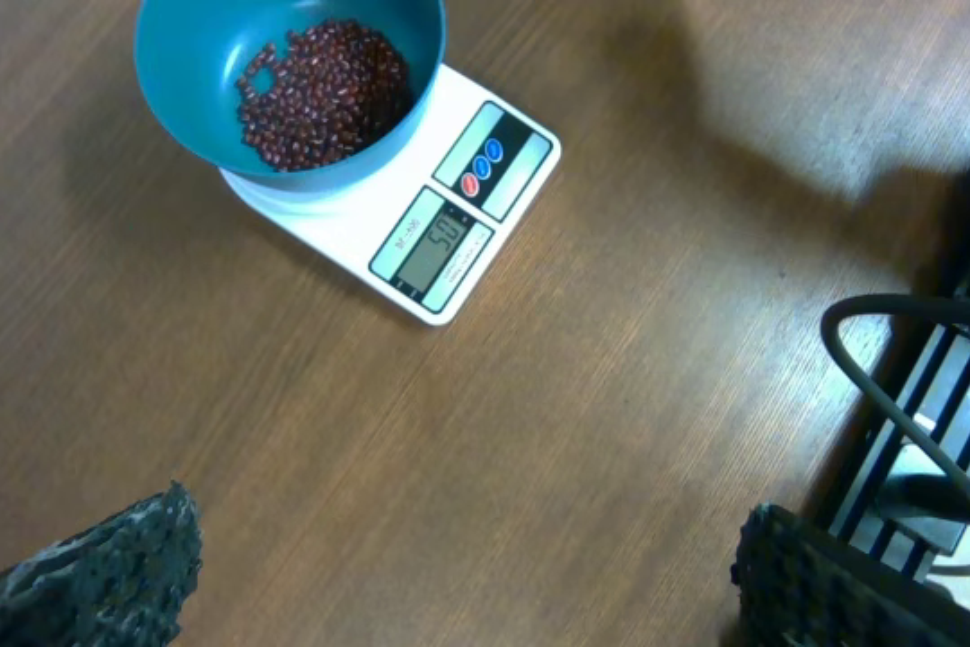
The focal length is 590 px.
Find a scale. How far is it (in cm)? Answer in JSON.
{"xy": [412, 227], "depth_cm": 37.8}
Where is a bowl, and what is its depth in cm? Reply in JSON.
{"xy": [200, 36], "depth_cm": 35.0}
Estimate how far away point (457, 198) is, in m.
0.384
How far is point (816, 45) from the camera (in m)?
0.425
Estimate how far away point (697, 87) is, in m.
0.419
